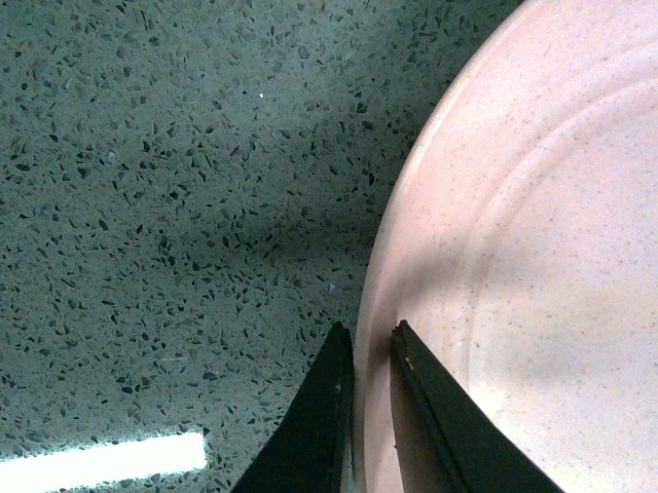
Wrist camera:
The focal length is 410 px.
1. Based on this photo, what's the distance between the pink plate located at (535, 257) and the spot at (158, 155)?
roughly 10.6 centimetres
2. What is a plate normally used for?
It is used for holding or serving food.
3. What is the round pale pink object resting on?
a dark speckled surface
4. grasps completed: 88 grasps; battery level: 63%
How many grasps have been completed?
88 grasps
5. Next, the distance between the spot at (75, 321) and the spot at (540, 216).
roughly 13.0 centimetres
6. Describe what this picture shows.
The dark tips of a gripper are at the rim of a pale pink plate on a dark speckled surface, with a bright white strip at the lower left.
